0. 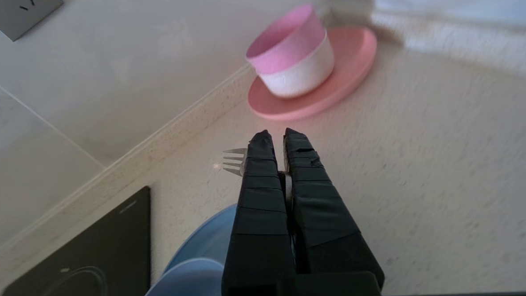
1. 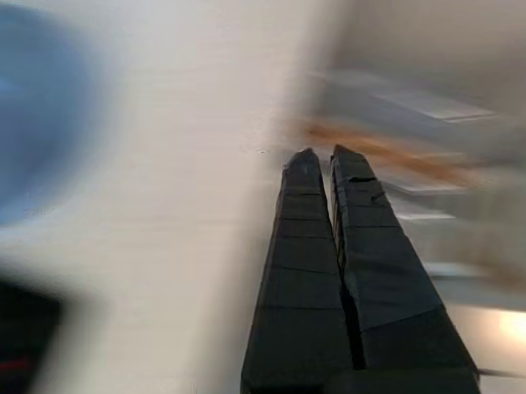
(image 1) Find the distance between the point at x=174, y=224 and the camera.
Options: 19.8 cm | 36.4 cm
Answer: 36.4 cm
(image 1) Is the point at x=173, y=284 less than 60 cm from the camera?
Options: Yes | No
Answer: Yes
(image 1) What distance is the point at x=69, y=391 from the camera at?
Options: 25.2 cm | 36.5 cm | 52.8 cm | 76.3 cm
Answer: 36.5 cm
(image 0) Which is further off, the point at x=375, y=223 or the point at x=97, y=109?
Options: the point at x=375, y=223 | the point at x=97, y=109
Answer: the point at x=97, y=109
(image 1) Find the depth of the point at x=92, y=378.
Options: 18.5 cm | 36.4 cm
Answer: 36.4 cm
